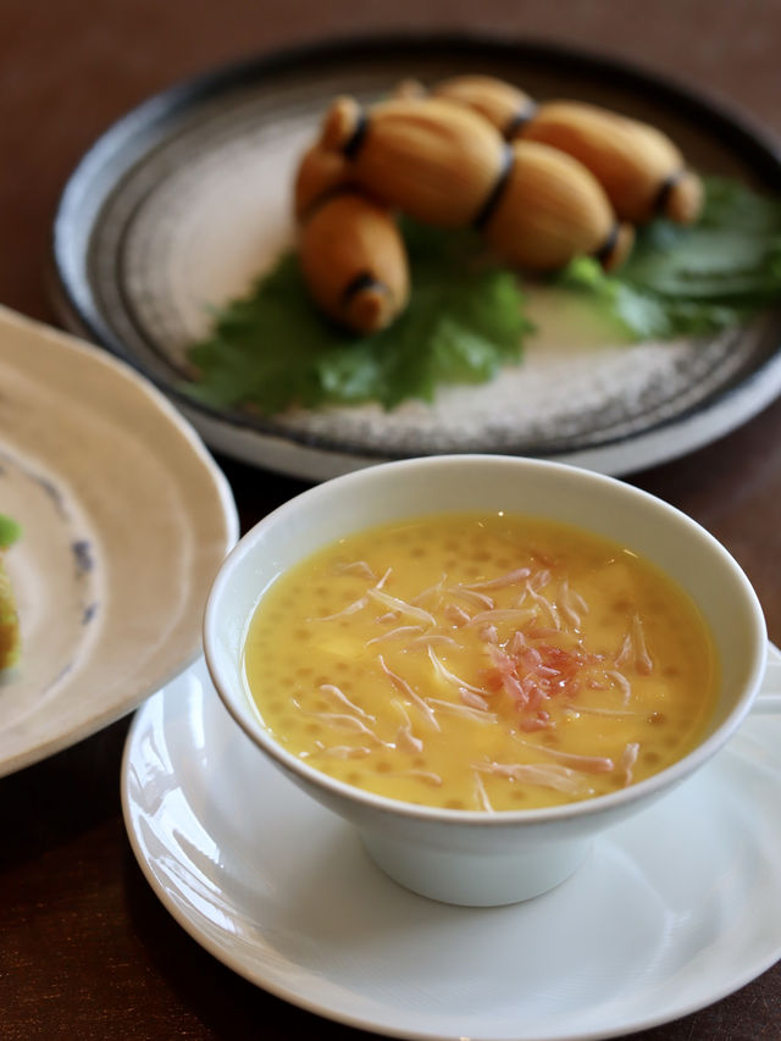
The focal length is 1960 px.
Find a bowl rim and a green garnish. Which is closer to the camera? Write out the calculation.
Bowl rim: at (457, 814), depth ≈ 34.9 cm
Green garnish: at (377, 364), depth ≈ 58.0 cm
Compare the depths: 34.9 < 58.0
Answer: bowl rim
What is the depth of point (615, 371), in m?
0.579
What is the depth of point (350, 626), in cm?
40.2
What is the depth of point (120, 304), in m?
0.606
